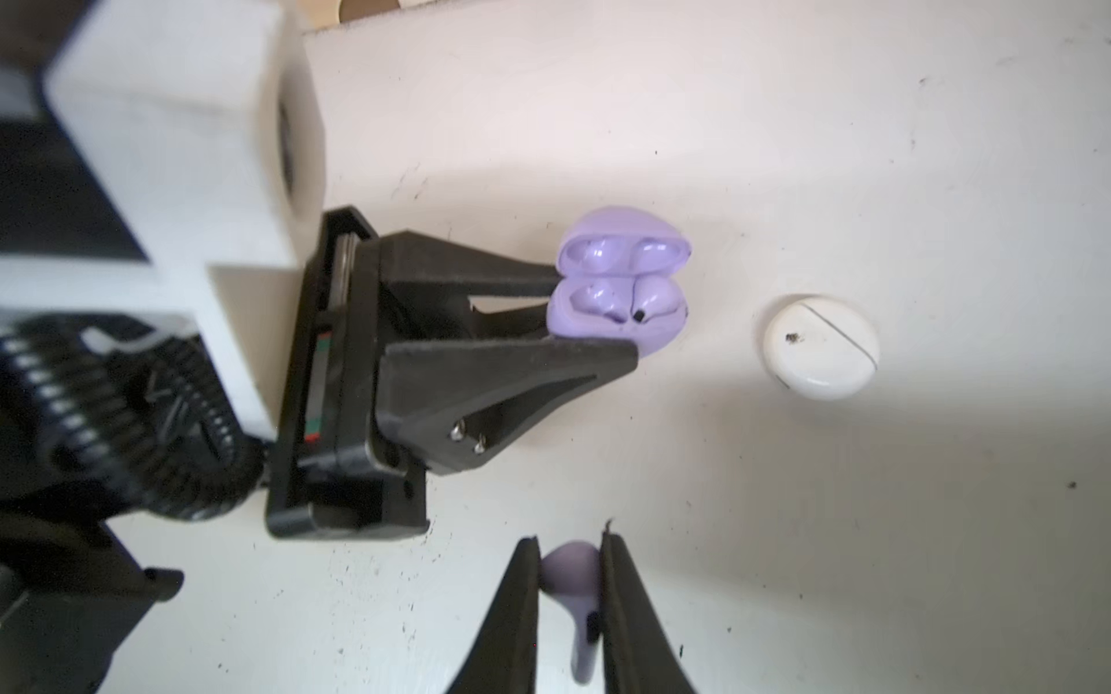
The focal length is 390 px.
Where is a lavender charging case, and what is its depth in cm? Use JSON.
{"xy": [619, 297], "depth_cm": 12.9}
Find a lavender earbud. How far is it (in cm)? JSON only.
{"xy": [573, 562], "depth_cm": 8.8}
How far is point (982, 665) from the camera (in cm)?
15.0
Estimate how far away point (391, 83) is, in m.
0.406
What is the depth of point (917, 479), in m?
0.176
